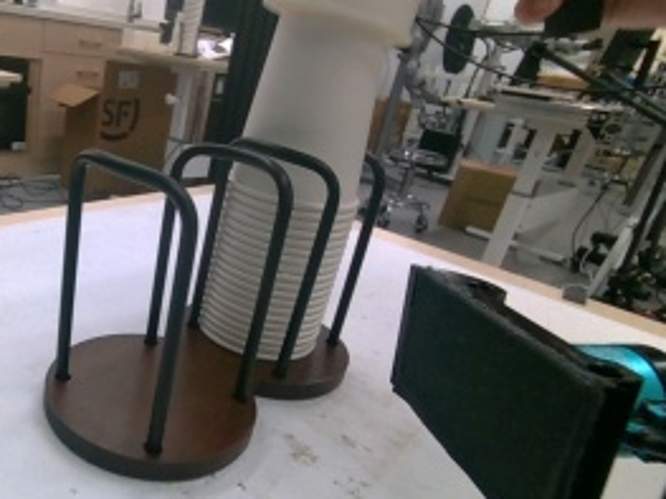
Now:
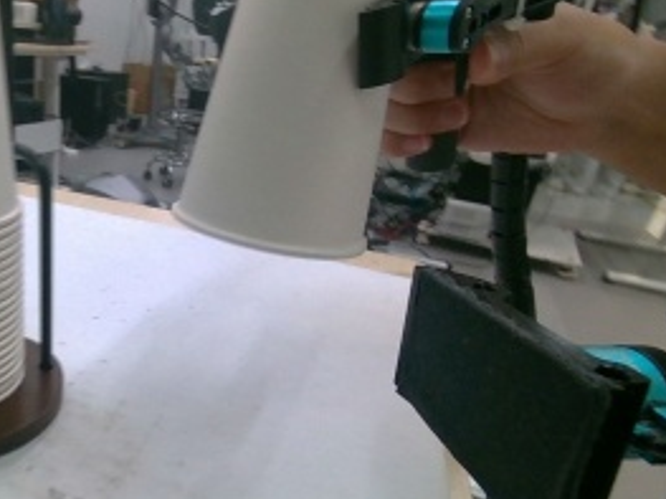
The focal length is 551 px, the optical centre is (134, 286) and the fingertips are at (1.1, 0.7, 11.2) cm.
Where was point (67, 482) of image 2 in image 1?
[356, 434]
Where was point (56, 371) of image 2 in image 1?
[341, 348]
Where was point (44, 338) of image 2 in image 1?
[339, 317]
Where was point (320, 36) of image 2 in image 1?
out of view
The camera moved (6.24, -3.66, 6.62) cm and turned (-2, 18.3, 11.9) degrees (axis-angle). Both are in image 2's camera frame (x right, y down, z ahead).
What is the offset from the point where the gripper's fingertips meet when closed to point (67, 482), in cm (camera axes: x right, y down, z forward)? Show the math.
Match in image 1: (356, 434)
Lens distortion: small
Corrected for the turn = (356, 434) rotated by (2, -18.3, -11.9) degrees = (190, 376)
Parallax in x = 190 − 67 = 123 px
Pixels from centre = 190 − 134 = 56 px
Depth = (focal length × move right − pixels from centre × move ahead) / parallax = (551 × 6.24 − 56 × 6.62) / 123 = (3438.24 − 370.72) / 123 = 3067.52 / 123 = 24.9 cm
Right of the camera = (x − centre x) × depth / focal length = (67 − 134) × 24.9 / 551 = -3.0 cm
Down from the camera = (y − centre y) × depth / focal length = (482 − 286) × 24.9 / 551 = 8.9 cm
Offset = (right, down, depth) − fingertips = (-3.0, 8.9, 24.9) − (1.1, 0.7, 11.2) = (-4.1, 8.2, 13.7) cm
Would closing now pinch that exact spot? no
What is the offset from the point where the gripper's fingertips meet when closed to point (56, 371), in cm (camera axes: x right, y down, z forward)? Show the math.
Match in image 1: (341, 348)
Lens distortion: small
Corrected for the turn = (341, 348) rotated by (2, -18.3, -11.9) degrees = (163, 302)
Parallax in x = 163 − 56 = 107 px
Pixels from centre = 163 − 134 = 29 px
Depth = (focal length × move right − pixels from centre × move ahead) / parallax = (551 × 6.24 − 29 × 6.62) / 107 = (3438.24 − 191.98) / 107 = 3246.26 / 107 = 30.3 cm
Right of the camera = (x − centre x) × depth / focal length = (56 − 134) × 30.3 / 551 = -4.3 cm
Down from the camera = (y − centre y) × depth / focal length = (371 − 286) × 30.3 / 551 = 4.7 cm
Offset = (right, down, depth) − fingertips = (-4.3, 4.7, 30.3) − (1.1, 0.7, 11.2) = (-5.4, 4.0, 19.1) cm
Would closing now pinch that exact spot? no
